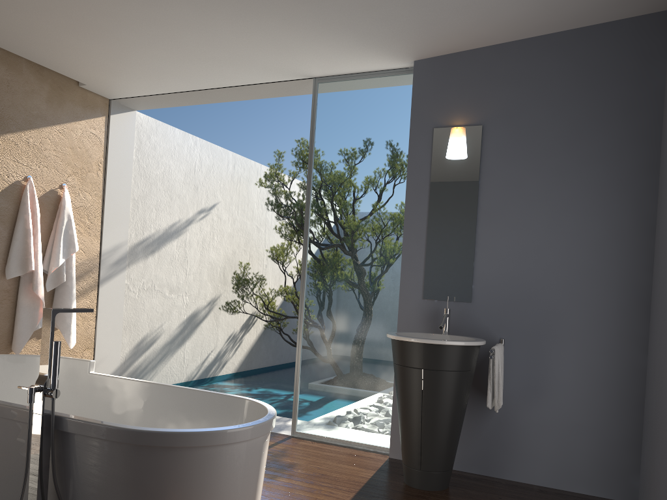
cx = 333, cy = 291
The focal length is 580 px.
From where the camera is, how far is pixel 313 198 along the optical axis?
479cm

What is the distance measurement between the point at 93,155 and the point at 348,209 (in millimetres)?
2712

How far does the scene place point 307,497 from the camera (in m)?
3.42

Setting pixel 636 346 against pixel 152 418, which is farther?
pixel 636 346

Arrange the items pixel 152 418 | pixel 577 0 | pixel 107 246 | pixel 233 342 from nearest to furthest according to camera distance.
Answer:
pixel 152 418 → pixel 577 0 → pixel 107 246 → pixel 233 342

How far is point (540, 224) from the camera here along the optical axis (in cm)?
394

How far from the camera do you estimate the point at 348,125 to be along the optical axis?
15.4 ft

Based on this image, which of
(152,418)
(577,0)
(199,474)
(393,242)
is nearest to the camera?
(199,474)

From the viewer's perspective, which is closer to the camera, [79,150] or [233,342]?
[79,150]

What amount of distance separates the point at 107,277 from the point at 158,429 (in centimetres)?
396

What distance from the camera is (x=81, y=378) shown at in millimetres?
3538

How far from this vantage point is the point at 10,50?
4.62 m

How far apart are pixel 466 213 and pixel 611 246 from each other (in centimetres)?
98

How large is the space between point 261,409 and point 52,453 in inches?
37.5

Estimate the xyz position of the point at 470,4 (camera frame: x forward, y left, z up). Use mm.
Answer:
(3548, -844, 1772)

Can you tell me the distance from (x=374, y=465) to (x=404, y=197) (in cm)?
202

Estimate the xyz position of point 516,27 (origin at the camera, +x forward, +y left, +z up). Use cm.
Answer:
(386, -122, 177)

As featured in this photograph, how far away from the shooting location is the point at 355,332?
4.61m

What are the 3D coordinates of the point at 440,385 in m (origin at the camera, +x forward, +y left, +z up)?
(3.56, -0.66, -0.58)

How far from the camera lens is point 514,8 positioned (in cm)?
361

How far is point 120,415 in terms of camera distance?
11.1ft

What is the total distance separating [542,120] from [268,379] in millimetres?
5192

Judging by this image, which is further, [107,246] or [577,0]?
[107,246]
